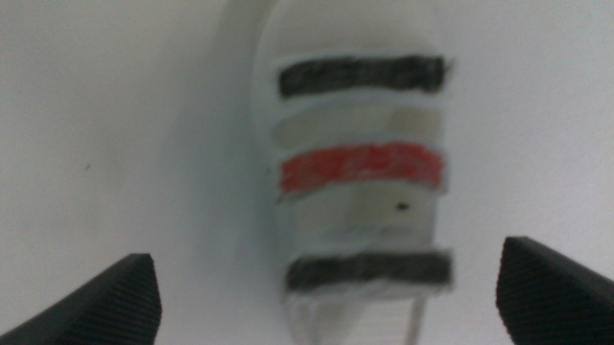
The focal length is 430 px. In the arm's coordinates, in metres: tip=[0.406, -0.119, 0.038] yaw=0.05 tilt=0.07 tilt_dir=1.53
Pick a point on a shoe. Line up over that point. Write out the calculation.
Shoe: at (364, 177)
Spot straight below the gripper: (325, 278)
Offset right in the image: about 0.010 m
Offset up in the image: about 0.032 m
Image right, in the arm's axes = (cos(yaw), sin(yaw)) = (cos(0.05), sin(0.05)) = (0.999, 0.050)
Image up, in the arm's axes = (-sin(yaw), cos(yaw)) = (-0.050, 0.999)
Move = offset right * image right + offset up * image up = 0.010 * (0.999, 0.050) + 0.032 * (-0.050, 0.999) = (0.008, 0.032) m
Goal = tip + move = (0.406, -0.119) + (0.008, 0.032) = (0.414, -0.087) m
Distance to move = sqrt(0.008^2 + 0.032^2) = 0.033 m
Already lined up (within 0.02 m)? 0.033 >= 0.02, so no
